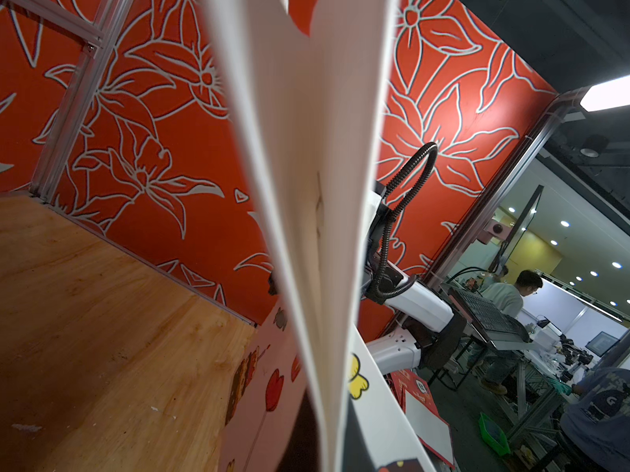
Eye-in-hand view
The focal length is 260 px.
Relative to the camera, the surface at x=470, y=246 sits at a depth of 738 mm.
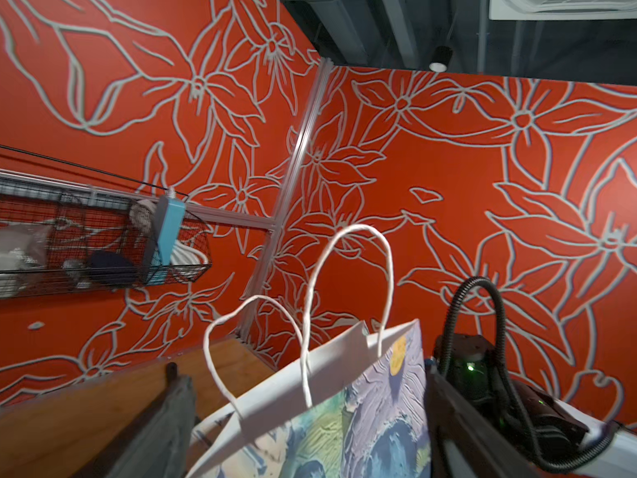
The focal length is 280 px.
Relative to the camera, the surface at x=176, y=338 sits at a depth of 786 mm.
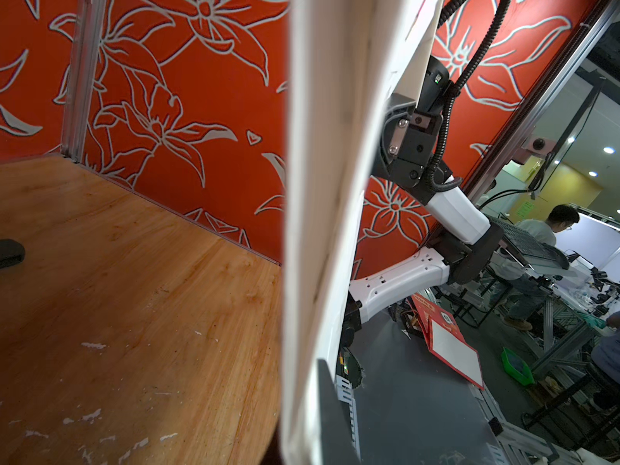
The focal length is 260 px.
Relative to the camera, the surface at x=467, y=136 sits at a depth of 644 mm.
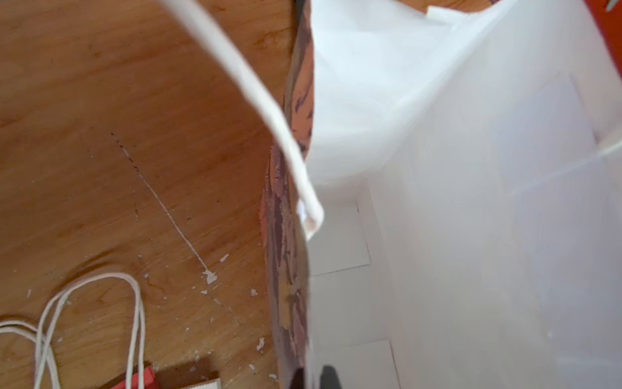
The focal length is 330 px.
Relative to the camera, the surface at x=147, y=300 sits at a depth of 304 mm.
